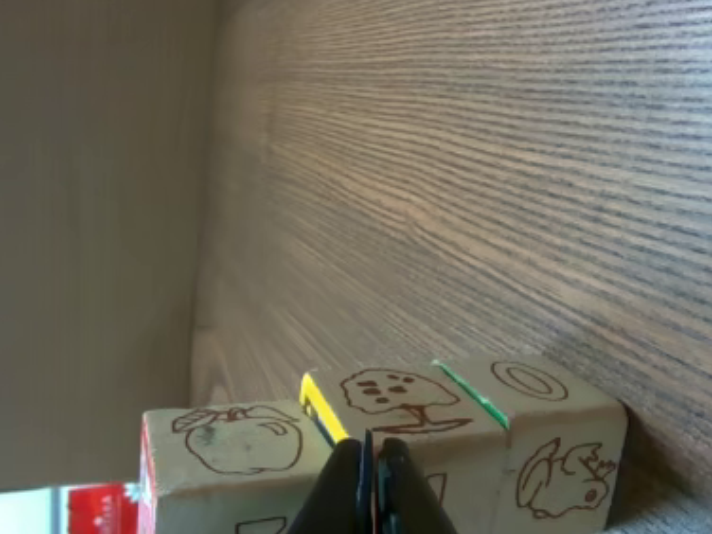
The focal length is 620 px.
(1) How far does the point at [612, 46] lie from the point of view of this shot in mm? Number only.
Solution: 128
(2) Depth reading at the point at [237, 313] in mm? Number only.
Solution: 468
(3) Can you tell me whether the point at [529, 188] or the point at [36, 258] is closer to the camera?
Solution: point at [529, 188]
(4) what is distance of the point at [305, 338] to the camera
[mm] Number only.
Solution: 316
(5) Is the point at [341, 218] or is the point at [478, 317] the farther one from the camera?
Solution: point at [341, 218]
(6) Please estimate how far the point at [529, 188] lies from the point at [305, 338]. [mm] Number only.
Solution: 185
